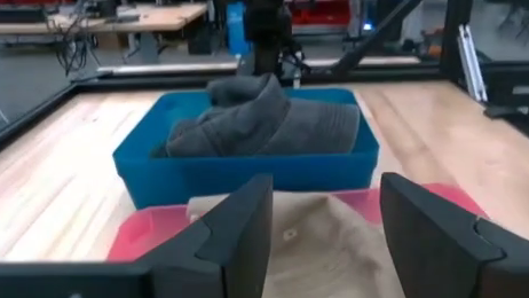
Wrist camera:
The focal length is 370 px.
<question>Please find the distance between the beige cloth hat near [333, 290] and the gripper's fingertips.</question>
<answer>13.1 centimetres</answer>
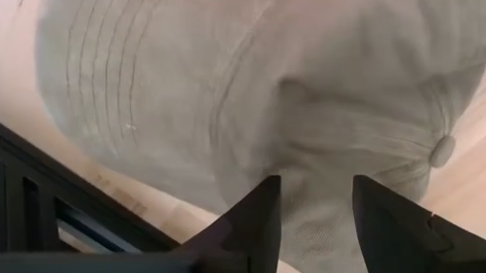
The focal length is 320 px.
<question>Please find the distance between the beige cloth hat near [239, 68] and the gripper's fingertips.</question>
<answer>6.4 centimetres</answer>
